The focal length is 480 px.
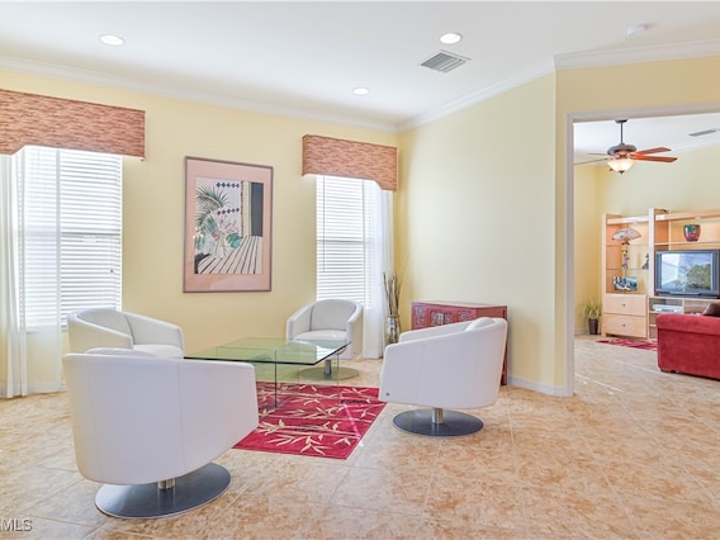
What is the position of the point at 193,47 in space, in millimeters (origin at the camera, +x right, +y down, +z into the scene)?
(-1398, -1864, 3969)

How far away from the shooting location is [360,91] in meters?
5.06

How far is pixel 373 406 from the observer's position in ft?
13.1

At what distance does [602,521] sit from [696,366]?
12.5 feet

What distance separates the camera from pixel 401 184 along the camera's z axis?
6.29m

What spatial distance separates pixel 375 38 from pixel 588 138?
4.32 m

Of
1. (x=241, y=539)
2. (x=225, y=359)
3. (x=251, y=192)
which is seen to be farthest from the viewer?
(x=251, y=192)

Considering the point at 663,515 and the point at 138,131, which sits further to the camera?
the point at 138,131

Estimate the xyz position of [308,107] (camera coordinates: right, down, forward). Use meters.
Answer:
(-0.60, -1.88, 5.51)

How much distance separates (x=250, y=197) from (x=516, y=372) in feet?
11.0

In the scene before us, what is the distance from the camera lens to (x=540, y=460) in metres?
2.88

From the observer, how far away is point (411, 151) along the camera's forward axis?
613 cm

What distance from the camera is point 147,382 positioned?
2.04 metres

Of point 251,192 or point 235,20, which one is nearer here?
point 235,20

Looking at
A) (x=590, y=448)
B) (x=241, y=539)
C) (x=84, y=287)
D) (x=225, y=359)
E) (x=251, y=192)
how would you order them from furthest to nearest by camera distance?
(x=251, y=192) → (x=84, y=287) → (x=225, y=359) → (x=590, y=448) → (x=241, y=539)

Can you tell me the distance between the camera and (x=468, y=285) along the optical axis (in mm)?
5277

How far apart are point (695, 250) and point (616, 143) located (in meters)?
2.01

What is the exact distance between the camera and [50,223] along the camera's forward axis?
4338 millimetres

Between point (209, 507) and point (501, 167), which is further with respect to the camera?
point (501, 167)

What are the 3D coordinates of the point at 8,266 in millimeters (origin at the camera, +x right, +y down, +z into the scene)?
(-3091, -28, 4126)

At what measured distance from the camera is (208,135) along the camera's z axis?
5.11 metres

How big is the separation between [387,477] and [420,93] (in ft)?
12.9

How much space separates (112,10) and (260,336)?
335cm
